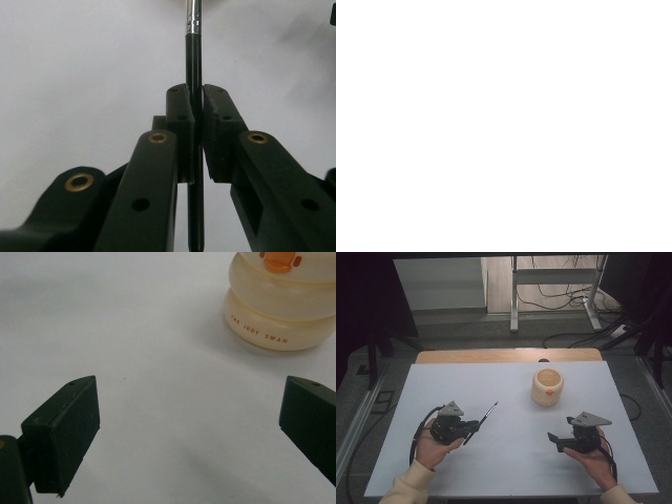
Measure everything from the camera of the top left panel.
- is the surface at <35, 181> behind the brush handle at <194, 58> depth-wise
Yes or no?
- yes
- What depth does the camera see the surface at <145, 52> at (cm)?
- Approximately 24.6 cm.
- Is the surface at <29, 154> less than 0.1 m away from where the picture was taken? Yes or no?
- no
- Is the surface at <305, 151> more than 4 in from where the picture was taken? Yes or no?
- yes
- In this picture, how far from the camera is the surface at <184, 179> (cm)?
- It's about 9.1 cm away.
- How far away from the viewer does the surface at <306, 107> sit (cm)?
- About 24.4 cm from the camera.
